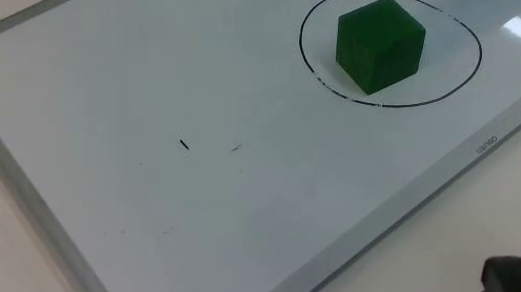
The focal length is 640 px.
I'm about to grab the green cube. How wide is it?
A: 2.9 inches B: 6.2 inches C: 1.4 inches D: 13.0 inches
A: 2.9 inches

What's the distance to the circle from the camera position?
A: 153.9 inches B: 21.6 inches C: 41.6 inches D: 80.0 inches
B: 21.6 inches

